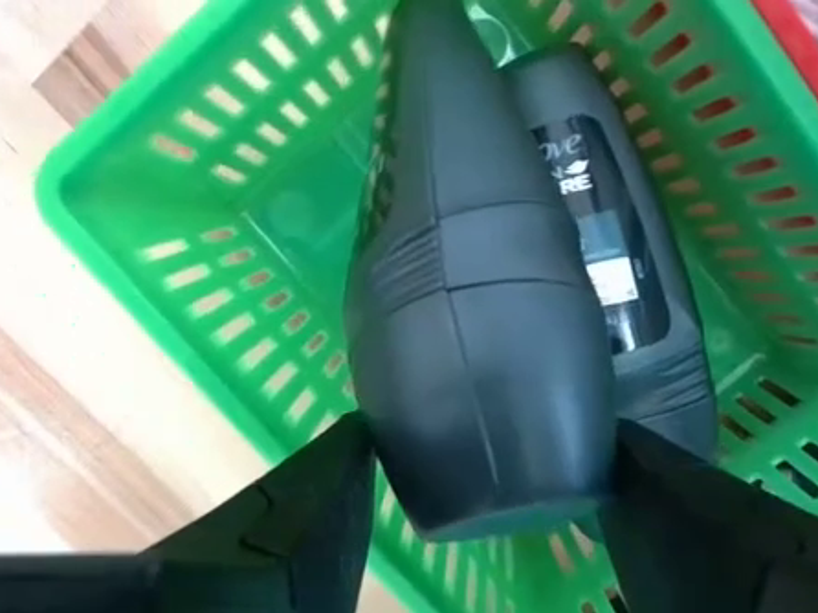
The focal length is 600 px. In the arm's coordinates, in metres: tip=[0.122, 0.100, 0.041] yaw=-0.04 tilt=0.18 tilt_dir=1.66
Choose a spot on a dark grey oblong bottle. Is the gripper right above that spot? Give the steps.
Dark grey oblong bottle: at (474, 347)
Going straight down, the gripper lands at: (484, 433)
Error right in the image ≈ -0.004 m
Error up in the image ≈ 0.020 m
Image right, in the arm's axes = (cos(yaw), sin(yaw)) = (cos(-0.04), sin(-0.04)) = (0.999, -0.040)
Image up, in the arm's axes = (-sin(yaw), cos(yaw)) = (0.040, 0.999)
Move = error right × image right + error up × image up = -0.004 × (0.999, -0.040) + 0.020 × (0.040, 0.999) = (-0.003, 0.020) m
Target = tip + move = (0.122, 0.100) + (-0.003, 0.020) = (0.119, 0.120) m
Distance to move = √((-0.003)² + 0.020²) = 0.02022 m
Lined up (within 0.02 m)? 0.02022 ≥ 0.02, so no
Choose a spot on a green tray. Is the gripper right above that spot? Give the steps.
Green tray: at (171, 202)
Going straight down, the gripper lands at: (484, 433)
Error right in the image ≈ -0.067 m
Error up in the image ≈ 0.042 m
Image right, in the arm's axes = (cos(yaw), sin(yaw)) = (cos(-0.04), sin(-0.04)) = (0.999, -0.040)
Image up, in the arm's axes = (-sin(yaw), cos(yaw)) = (0.040, 0.999)
Move = error right × image right + error up × image up = -0.067 × (0.999, -0.040) + 0.042 × (0.040, 0.999) = (-0.065, 0.045) m
Target = tip + move = (0.122, 0.100) + (-0.065, 0.045) = (0.057, 0.145) m
Distance to move = √((-0.065)² + 0.045²) = 0.079 m
Lined up (within 0.02 m)? 0.079 ≥ 0.02, so no
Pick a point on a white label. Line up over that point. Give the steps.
White label: at (602, 257)
Going straight down, the gripper lands at: (484, 433)
Error right in the image ≈ 0.024 m
Error up in the image ≈ 0.031 m
Image right, in the arm's axes = (cos(yaw), sin(yaw)) = (cos(-0.04), sin(-0.04)) = (0.999, -0.040)
Image up, in the arm's axes = (-sin(yaw), cos(yaw)) = (0.040, 0.999)
Move = error right × image right + error up × image up = 0.024 × (0.999, -0.040) + 0.031 × (0.040, 0.999) = (0.025, 0.030) m
Target = tip + move = (0.122, 0.100) + (0.025, 0.030) = (0.147, 0.130) m
Distance to move = √(0.025² + 0.030²) = 0.039 m
Lined up to begin with (within 0.02 m)? 0.039 ≥ 0.02, so no
